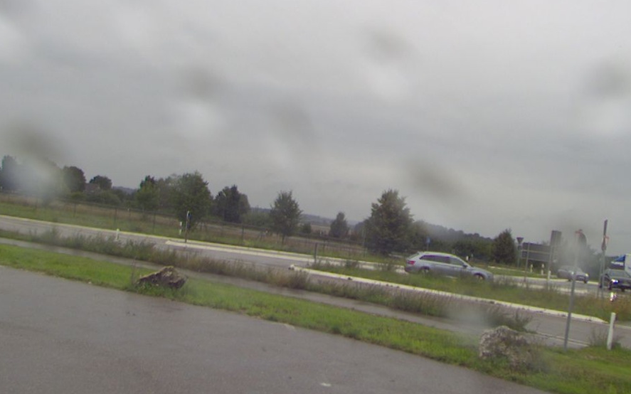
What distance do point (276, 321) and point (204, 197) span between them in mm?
43692

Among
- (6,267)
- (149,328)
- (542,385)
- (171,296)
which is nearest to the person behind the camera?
(542,385)

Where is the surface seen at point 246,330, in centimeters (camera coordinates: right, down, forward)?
(-87, 163, 881)

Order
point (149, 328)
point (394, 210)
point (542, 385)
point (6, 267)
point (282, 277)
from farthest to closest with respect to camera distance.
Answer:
point (394, 210) → point (282, 277) → point (6, 267) → point (149, 328) → point (542, 385)

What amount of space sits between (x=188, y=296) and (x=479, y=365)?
196 inches

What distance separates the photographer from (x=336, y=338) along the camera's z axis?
916 cm

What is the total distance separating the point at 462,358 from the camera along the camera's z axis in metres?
8.49

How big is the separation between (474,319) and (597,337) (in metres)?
3.66

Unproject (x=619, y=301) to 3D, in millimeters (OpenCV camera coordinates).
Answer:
(12204, 4063, 28004)

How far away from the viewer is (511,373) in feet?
26.3

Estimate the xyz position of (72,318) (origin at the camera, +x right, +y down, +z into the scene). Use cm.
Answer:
(-289, 139, 828)

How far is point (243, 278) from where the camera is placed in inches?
1046

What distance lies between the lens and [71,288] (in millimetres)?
10800

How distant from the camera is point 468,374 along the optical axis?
7.86 meters

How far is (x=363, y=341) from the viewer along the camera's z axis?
361 inches

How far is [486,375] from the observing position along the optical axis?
783 centimetres

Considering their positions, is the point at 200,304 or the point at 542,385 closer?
the point at 542,385

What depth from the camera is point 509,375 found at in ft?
26.0

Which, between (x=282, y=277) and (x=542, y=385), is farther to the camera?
(x=282, y=277)

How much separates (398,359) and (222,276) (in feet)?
62.8

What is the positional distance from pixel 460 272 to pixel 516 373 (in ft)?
97.9

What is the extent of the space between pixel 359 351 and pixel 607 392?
9.17 feet
